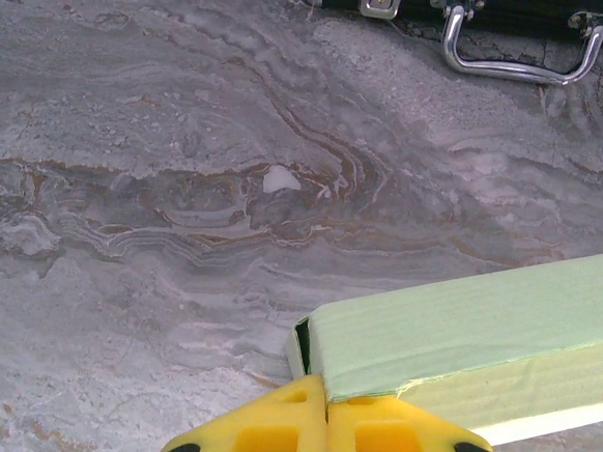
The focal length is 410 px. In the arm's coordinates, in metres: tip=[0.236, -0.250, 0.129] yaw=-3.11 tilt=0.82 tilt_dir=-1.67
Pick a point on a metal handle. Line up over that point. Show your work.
Metal handle: pixel (521, 52)
Spot straight below the gripper: (294, 404)
Error right in the picture ≈ 0.158 m
Error up in the picture ≈ 0.236 m
Picture right, in the arm's axes = (cos(yaw), sin(yaw)) = (cos(-3.11), sin(-3.11)) = (-1.000, -0.032)
Picture up, in the arm's axes = (-sin(yaw), cos(yaw)) = (0.032, -1.000)
Move = error right × picture right + error up × picture up = 0.158 × (-1.000, -0.032) + 0.236 × (0.032, -1.000) = (-0.150, -0.241) m
Goal = tip + move = (0.236, -0.250) + (-0.150, -0.241) = (0.086, -0.491) m
Distance to move = √((-0.150)² + (-0.241)²) = 0.284 m
Already lined up (within 0.02 m)? 0.284 ≥ 0.02, so no
